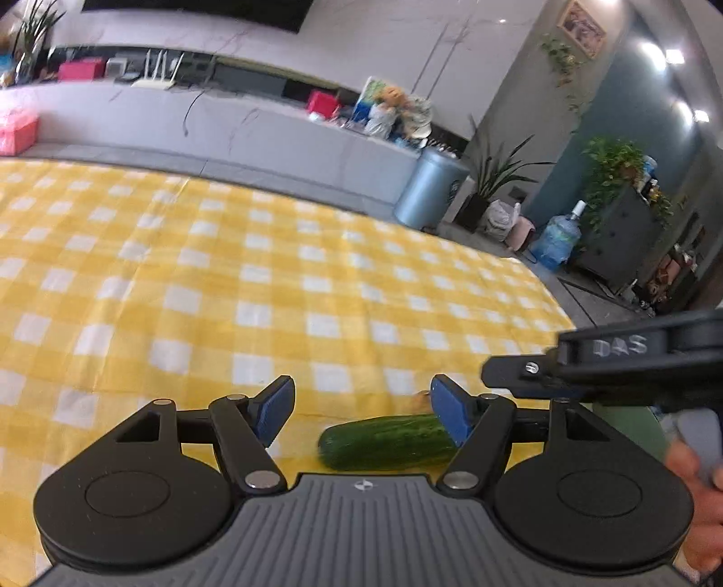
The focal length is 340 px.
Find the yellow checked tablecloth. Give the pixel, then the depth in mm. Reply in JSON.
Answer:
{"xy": [270, 289], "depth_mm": 321}

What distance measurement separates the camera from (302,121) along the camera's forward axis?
1.39 metres

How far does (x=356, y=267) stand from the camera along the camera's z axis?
409 millimetres

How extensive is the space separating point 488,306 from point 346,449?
1.152ft

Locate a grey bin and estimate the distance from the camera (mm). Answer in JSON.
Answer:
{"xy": [429, 190], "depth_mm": 1539}

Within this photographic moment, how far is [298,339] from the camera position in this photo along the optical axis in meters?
0.29

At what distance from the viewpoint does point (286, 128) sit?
1393 mm

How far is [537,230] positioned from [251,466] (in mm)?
2796

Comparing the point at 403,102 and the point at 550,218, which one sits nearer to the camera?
the point at 403,102

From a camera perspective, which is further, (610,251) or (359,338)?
(610,251)

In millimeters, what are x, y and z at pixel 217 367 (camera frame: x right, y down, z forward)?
(-108, 49, 234)

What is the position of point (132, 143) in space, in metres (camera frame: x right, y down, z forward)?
(-1.092, -0.749, 1.198)

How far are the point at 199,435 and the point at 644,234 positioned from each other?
3718mm

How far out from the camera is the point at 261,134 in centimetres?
138.3

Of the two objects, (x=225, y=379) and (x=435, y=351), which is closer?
(x=225, y=379)

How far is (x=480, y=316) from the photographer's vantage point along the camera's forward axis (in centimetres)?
44.3

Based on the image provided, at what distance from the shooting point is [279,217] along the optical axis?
16.80 inches

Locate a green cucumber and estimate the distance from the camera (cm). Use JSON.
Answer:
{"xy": [388, 442], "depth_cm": 20.9}

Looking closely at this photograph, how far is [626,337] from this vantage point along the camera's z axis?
13.0cm

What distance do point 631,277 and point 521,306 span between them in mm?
3518
